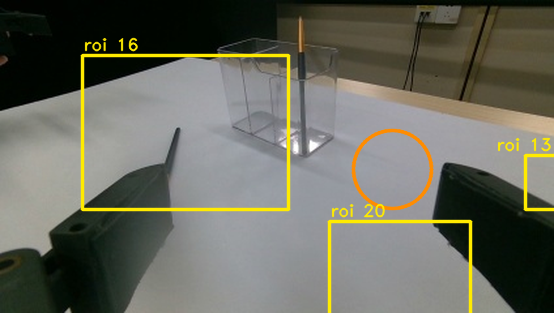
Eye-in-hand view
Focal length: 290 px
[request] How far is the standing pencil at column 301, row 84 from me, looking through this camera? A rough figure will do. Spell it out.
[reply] two hundred fifty-four millimetres
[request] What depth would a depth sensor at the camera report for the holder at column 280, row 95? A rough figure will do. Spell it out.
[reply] two hundred eighty millimetres
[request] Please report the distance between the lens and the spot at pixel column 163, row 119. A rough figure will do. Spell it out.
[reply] four hundred ten millimetres
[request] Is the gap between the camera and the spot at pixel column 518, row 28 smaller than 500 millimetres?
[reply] no
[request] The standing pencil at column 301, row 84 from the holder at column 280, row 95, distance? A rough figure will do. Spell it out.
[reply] thirty-two millimetres
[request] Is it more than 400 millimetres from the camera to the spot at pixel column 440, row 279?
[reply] no
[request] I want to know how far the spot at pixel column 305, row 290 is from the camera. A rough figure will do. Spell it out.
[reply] one hundred seventy-seven millimetres
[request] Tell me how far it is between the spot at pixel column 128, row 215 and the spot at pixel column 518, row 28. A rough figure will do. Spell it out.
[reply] one thousand four hundred ninety-five millimetres
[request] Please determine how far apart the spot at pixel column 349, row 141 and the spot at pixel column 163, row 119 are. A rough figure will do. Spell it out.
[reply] two hundred sixty-three millimetres
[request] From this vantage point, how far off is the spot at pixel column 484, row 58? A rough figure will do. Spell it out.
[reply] one thousand one hundred ninety-seven millimetres
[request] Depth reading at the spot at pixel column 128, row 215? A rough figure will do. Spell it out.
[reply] sixty-one millimetres
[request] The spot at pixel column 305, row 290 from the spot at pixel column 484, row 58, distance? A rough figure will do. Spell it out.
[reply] one thousand four hundred twenty-seven millimetres
